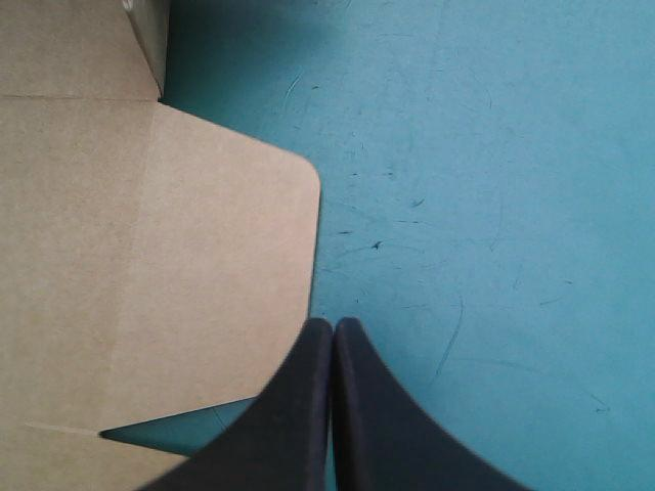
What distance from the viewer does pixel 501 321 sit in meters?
0.267

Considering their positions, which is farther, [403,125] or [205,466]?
[403,125]

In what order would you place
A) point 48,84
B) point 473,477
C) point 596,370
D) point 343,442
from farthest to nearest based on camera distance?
point 48,84
point 596,370
point 343,442
point 473,477

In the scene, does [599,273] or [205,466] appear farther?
[599,273]

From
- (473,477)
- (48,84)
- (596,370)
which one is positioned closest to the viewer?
(473,477)

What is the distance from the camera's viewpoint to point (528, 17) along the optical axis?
0.993 feet

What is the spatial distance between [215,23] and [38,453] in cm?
25.9

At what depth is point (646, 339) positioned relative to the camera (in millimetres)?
262

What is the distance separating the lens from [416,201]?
0.927 feet

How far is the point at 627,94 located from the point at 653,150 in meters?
0.035

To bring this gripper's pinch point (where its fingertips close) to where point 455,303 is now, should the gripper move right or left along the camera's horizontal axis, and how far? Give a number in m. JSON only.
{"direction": "right", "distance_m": 0.068}

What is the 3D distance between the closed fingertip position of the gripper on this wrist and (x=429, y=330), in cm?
15.7

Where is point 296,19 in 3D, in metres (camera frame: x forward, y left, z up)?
(0.309, 0.018, 0.123)

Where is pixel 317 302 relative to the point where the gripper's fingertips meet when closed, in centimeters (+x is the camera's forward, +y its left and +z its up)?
(15.1, 0.6, -1.2)

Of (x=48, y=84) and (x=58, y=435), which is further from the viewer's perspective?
(x=48, y=84)

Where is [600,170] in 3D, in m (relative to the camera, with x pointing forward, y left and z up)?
(0.282, -0.151, 0.028)

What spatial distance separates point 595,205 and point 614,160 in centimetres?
2.9

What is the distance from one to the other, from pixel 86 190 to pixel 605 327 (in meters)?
0.292

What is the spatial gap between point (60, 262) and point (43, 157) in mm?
64

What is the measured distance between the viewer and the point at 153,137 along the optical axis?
0.297 metres

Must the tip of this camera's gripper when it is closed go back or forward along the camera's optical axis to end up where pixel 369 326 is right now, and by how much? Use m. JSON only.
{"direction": "forward", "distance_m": 0.147}

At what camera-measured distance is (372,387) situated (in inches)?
3.43

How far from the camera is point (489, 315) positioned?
0.879ft

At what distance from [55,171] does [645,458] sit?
34.8 cm

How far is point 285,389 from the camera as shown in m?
0.086

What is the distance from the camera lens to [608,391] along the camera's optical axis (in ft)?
0.845

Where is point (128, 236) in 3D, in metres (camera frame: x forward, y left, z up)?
(0.285, 0.111, -0.008)
